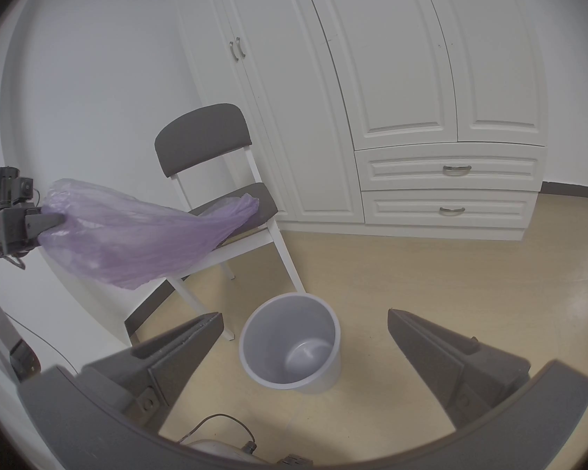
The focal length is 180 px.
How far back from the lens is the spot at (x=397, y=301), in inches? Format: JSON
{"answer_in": 22.2}
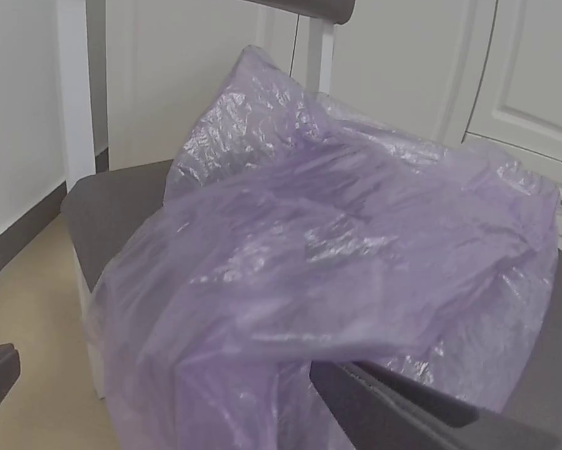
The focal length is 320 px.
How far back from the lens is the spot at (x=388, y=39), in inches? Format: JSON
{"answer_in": 23.1}
